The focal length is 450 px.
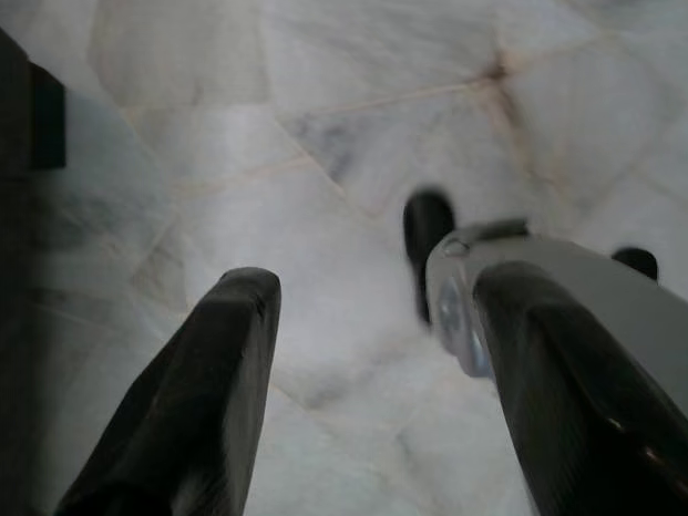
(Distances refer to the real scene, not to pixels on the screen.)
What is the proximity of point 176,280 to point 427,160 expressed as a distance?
38.2cm

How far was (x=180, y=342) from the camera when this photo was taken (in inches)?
2.60

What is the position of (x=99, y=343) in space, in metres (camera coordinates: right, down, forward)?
(-0.356, 0.125, 0.651)

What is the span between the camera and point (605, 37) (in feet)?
1.862

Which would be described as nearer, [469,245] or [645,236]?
[469,245]

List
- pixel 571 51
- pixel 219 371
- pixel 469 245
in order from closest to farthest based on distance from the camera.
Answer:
pixel 219 371 < pixel 469 245 < pixel 571 51

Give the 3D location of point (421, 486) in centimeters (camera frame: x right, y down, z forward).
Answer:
(11.1, 33.0, 64.2)

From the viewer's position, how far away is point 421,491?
0.643 meters

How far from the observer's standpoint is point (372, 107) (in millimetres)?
588

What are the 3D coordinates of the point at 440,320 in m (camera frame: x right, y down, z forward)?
(0.069, 0.045, 0.323)

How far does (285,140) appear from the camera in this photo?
598mm

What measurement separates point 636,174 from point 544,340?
0.635 meters

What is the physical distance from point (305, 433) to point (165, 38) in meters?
0.575

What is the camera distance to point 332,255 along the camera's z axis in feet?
2.006

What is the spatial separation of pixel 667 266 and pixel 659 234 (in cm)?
4.5

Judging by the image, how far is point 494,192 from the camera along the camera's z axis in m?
0.593

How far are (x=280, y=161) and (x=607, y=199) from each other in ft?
1.440

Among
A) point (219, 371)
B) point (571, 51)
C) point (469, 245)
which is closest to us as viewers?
point (219, 371)

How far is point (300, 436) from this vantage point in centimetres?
64.0

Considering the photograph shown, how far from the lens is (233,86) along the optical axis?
0.594m

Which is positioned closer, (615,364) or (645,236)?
(615,364)

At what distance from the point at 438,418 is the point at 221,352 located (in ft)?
2.033
